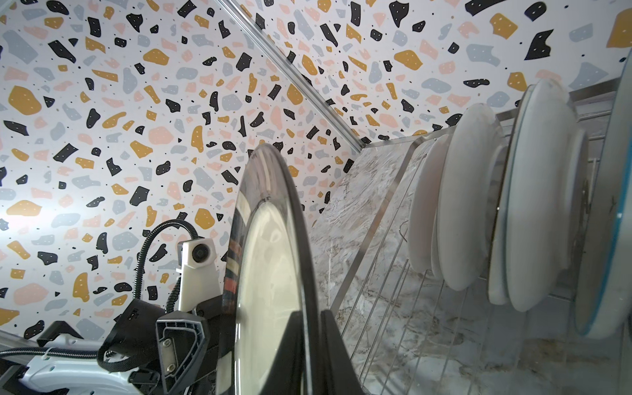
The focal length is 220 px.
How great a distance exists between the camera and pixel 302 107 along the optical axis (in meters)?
0.805

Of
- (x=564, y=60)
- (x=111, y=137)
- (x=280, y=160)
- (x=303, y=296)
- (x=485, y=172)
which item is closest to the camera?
(x=303, y=296)

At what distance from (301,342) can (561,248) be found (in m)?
0.219

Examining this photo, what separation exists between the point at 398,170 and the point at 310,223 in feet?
1.279

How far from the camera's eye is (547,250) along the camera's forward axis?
16.5 cm

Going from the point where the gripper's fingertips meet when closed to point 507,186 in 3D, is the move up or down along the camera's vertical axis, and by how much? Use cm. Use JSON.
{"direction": "up", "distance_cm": 5.7}

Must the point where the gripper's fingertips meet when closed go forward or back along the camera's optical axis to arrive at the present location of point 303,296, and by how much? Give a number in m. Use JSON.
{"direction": "back", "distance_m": 0.018}

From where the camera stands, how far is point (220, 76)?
70.4 centimetres

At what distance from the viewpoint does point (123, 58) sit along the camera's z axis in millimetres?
615

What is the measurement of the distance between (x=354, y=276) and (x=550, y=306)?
0.997ft

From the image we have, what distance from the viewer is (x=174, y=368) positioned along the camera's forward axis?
0.683 feet

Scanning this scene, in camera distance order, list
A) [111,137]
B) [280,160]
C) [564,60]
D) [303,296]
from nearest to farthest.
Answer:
1. [303,296]
2. [280,160]
3. [564,60]
4. [111,137]

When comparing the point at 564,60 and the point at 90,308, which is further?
the point at 90,308

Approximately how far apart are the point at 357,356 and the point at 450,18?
0.565m

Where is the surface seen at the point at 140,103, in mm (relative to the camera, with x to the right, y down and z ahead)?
(-494, -250, 639)

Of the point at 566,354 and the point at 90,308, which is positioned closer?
the point at 566,354

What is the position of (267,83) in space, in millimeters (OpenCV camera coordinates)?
(-148, -360, 755)

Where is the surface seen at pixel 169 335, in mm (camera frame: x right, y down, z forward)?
(-139, 128, 217)

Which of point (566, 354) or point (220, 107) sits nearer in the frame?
point (566, 354)

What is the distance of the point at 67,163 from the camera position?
23.19 inches

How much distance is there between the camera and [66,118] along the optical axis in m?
0.583

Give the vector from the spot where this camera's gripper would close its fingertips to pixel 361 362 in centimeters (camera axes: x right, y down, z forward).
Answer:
(8.4, 20.8, 27.1)

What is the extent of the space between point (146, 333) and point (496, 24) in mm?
652

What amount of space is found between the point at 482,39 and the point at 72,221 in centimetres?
101.5

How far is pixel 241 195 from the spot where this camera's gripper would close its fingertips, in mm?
135

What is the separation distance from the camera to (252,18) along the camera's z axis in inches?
27.03

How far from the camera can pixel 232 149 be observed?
2.419 feet
